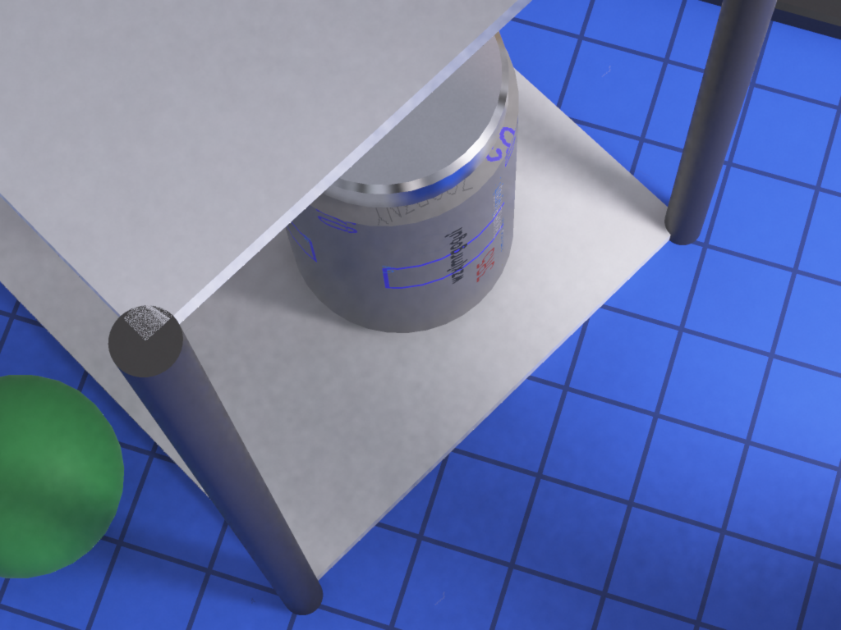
depth reading for the spot at [790, 414] (centimeters):
64.6
dist the spot at [487, 257] to the spot at [431, 98] (centimeters):
9.2
depth to the spot at [341, 380] (centimeters):
64.9
